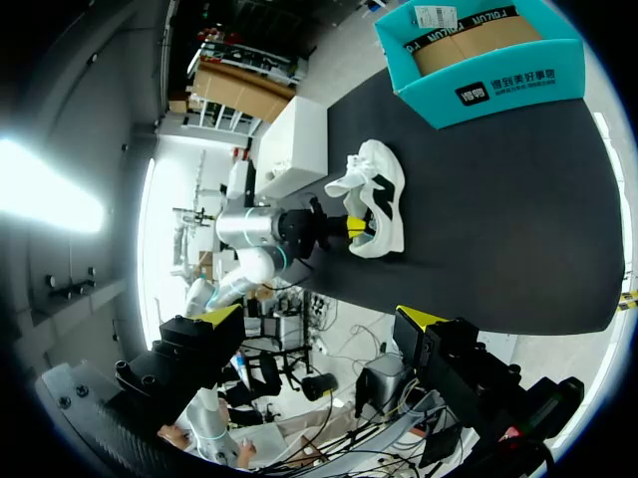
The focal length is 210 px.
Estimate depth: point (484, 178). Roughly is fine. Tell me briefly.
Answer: The z-distance from the camera to point (484, 178) is 29 cm.
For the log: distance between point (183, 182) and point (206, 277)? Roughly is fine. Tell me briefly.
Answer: Taking depth into account, point (183, 182) and point (206, 277) are 229 cm apart.
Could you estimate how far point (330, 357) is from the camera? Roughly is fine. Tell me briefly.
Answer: The distance between the lens and point (330, 357) is 179 cm.
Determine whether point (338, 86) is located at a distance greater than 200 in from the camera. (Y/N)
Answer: N
